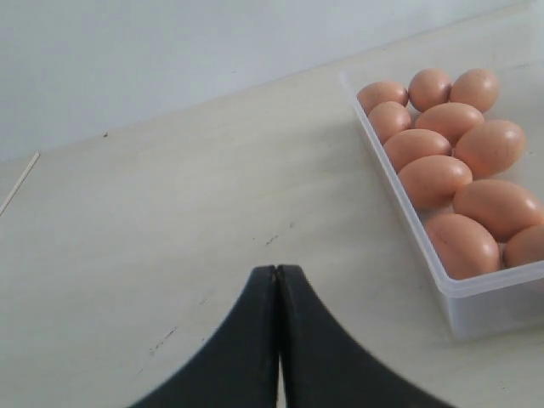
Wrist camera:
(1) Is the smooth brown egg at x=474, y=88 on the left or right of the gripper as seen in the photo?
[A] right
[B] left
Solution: [A]
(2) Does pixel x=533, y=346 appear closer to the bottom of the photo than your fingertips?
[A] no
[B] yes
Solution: [B]
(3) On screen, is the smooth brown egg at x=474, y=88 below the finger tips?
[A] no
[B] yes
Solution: [A]
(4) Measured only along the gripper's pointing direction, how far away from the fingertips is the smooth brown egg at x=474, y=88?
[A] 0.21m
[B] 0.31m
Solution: [B]
